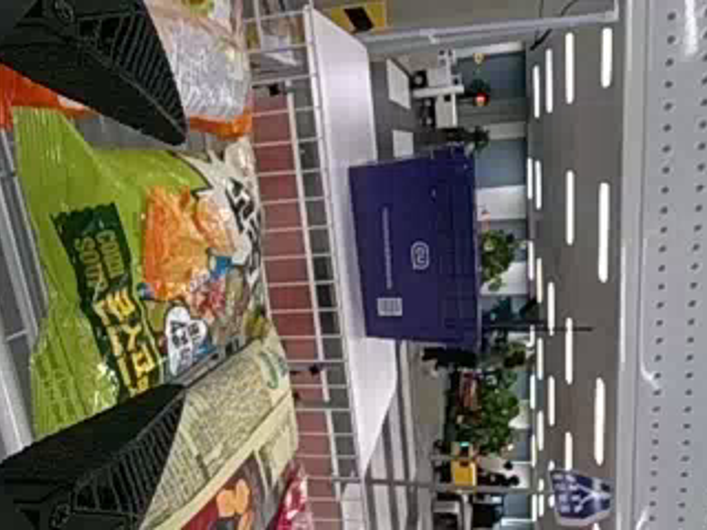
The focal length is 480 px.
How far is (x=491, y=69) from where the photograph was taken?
9807 millimetres

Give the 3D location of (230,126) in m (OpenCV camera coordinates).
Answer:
(-0.099, -0.112, 0.391)

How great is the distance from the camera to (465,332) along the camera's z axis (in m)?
1.30

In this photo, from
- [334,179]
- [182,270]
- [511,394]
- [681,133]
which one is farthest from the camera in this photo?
[511,394]

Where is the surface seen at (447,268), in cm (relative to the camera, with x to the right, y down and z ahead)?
(25.3, 0.9, 127.5)

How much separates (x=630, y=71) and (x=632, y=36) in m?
0.03

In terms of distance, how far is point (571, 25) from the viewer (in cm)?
141.6

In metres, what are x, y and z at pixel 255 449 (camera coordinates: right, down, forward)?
(-0.074, 0.139, 0.364)

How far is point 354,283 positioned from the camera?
1.32 metres

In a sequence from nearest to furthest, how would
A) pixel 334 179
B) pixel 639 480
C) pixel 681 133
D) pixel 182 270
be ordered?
pixel 182 270, pixel 681 133, pixel 639 480, pixel 334 179

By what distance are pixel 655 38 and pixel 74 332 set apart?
42.8cm

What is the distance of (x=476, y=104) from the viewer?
32.568ft

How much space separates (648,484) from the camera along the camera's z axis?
16.70 inches

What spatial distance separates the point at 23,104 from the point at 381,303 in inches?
46.82

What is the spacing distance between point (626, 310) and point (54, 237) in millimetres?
412

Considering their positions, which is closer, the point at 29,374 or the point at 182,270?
the point at 29,374

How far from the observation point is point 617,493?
0.43 metres

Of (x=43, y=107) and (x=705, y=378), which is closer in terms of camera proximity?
(x=43, y=107)

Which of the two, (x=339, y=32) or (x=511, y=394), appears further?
(x=511, y=394)

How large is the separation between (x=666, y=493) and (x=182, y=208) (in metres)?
0.48

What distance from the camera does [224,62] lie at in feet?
1.11

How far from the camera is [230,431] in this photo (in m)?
0.34

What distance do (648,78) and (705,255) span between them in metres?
0.15
